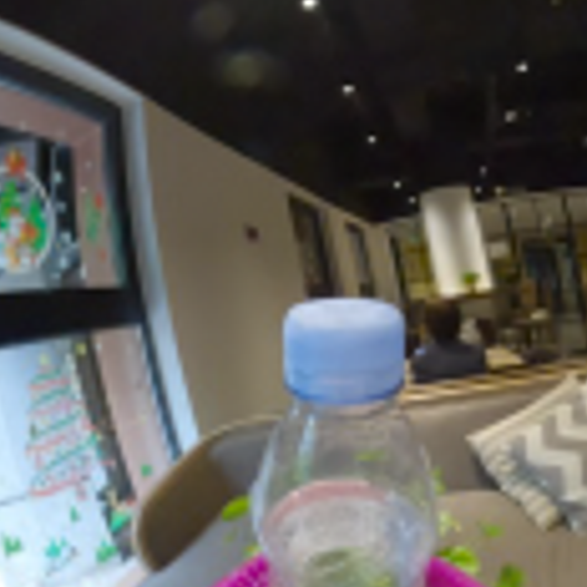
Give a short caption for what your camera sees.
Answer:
Blue-capped clear bottle in a lounge
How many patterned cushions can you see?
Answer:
One
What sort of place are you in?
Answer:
An indoor café or lounge-like seating area
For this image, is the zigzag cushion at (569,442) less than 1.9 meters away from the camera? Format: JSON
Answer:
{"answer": true}
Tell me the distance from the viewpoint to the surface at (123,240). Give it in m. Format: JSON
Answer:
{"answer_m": 1.80}
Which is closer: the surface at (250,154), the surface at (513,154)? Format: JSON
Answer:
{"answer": "surface at (250,154)"}
